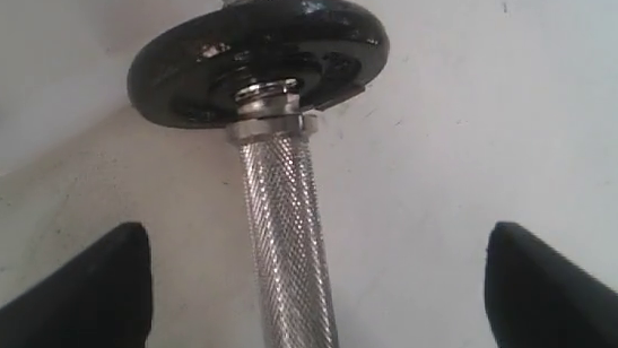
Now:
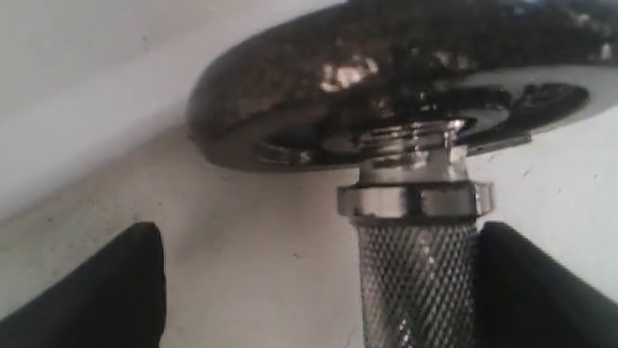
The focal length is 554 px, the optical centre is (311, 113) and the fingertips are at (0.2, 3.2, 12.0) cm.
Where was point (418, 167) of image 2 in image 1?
[270, 108]
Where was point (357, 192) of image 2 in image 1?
[232, 125]
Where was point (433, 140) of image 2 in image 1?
[276, 91]
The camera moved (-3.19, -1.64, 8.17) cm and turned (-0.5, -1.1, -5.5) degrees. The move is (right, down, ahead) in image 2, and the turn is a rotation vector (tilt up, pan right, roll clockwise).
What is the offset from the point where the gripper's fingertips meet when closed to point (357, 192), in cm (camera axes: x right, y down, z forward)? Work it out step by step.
In image 1: (232, 125)
Lens distortion: small
Without the rotation = (232, 125) rotated by (0.5, 1.1, 5.5) degrees = (242, 113)
Shift in x = 242 - 357 = -115 px
Pixels from centre = 242 - 311 = -69 px
Depth = (focal length · move right - pixels from centre · move ahead) / shift = (554 · (-3.19) - (-69) · 8.17) / (-115) = (-1767.26 - (-563.73)) / (-115) = -1203.53 / (-115) = 10.5 cm
Right of the camera = (x - centre x) · depth / focal length = (357 - 311) · 10.5 / 554 = 0.9 cm
Down from the camera = (y - centre y) · depth / focal length = (192 - 113) · 10.5 / 554 = 1.5 cm
Offset = (right, down, depth) - fingertips = (0.9, 1.5, 10.5) - (0.2, 3.2, 12.0) = (0.7, -1.7, -1.5) cm
Is that point where the fingertips would close? no
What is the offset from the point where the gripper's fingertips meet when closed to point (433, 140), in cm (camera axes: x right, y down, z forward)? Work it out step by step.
In image 1: (276, 91)
Lens distortion: small
Without the rotation = (276, 91) rotated by (0.5, 1.1, 5.5) degrees = (289, 83)
Shift in x = 289 - 433 = -144 px
Pixels from centre = 289 - 311 = -22 px
Depth = (focal length · move right - pixels from centre · move ahead) / shift = (554 · (-3.19) - (-22) · 8.17) / (-144) = (-1767.26 - (-179.74)) / (-144) = -1587.52 / (-144) = 11.0 cm
Right of the camera = (x - centre x) · depth / focal length = (433 - 311) · 11.0 / 554 = 2.4 cm
Down from the camera = (y - centre y) · depth / focal length = (140 - 113) · 11.0 / 554 = 0.5 cm
Offset = (right, down, depth) - fingertips = (2.4, 0.5, 11.0) - (0.2, 3.2, 12.0) = (2.2, -2.7, -1.0) cm
Is that point where the fingertips would close? no
